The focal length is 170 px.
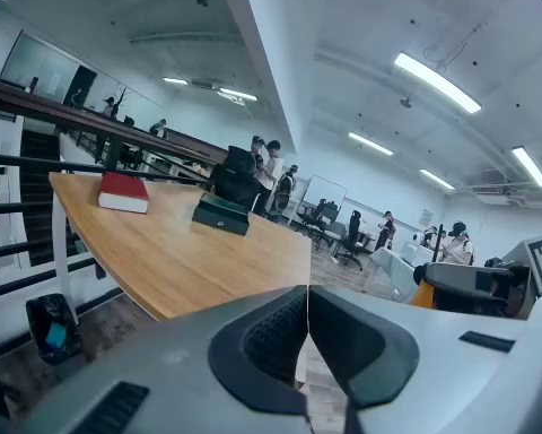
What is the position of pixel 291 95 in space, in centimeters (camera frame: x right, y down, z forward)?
(27.7, -197.4, 237.2)

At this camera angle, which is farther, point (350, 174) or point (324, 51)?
point (350, 174)

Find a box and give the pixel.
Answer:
(223, 213)

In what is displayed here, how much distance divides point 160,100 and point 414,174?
28.146 feet

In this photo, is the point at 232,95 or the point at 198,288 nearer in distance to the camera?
the point at 198,288

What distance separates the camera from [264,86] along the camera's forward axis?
187.8cm

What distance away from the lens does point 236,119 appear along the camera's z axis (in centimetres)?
483.0

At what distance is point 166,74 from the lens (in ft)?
13.404

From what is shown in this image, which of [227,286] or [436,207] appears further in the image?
[436,207]

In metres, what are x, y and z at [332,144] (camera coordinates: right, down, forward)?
(1.811, -2.206, 4.616)

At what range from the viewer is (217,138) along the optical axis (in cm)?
496.7

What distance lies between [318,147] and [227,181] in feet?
13.575

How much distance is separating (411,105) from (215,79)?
5046mm

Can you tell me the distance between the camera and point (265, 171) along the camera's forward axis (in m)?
2.932

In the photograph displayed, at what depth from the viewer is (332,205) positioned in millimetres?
4522

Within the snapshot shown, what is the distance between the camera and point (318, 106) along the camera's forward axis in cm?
373.9

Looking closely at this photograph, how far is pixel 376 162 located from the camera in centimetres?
438.4

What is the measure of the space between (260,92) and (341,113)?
2.259 metres
